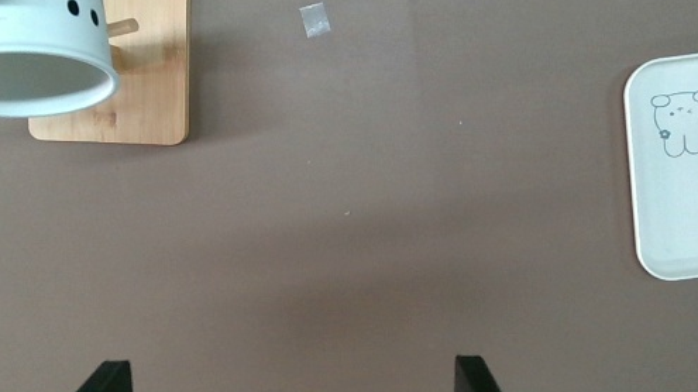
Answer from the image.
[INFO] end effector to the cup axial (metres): 0.10
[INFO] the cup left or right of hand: left
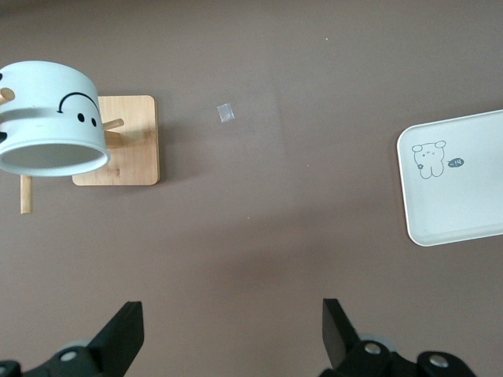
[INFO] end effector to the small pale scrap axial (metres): 0.40
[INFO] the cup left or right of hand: left
